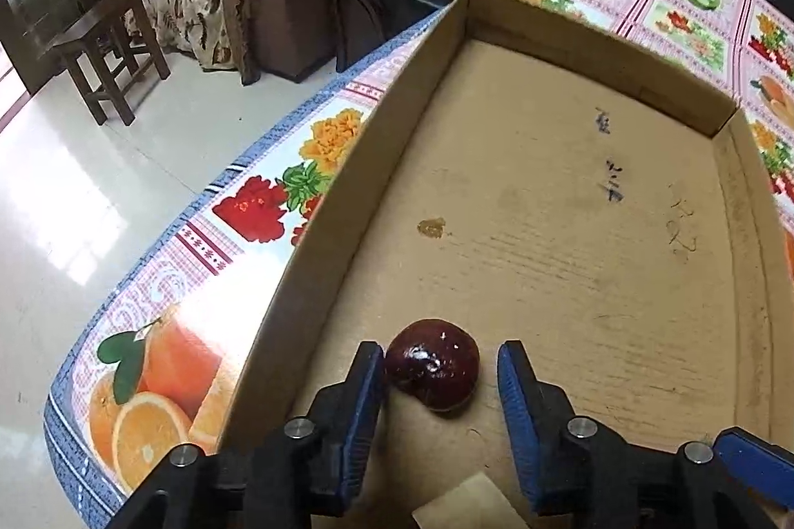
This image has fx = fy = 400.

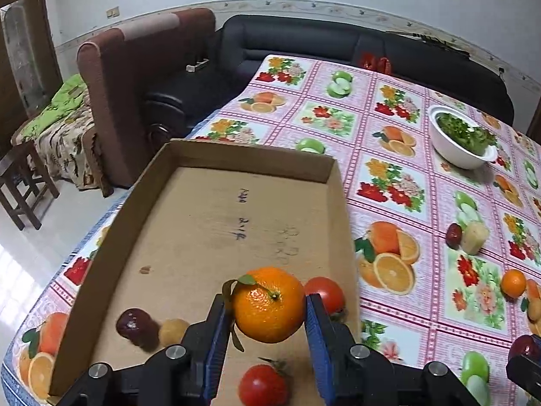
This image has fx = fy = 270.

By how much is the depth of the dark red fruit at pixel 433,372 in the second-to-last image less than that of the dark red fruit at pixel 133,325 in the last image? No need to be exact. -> 52 millimetres.
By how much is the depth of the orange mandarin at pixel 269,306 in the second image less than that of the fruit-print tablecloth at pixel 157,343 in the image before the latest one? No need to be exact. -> 24 millimetres.
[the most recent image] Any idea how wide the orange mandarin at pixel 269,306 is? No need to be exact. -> 31 millimetres.
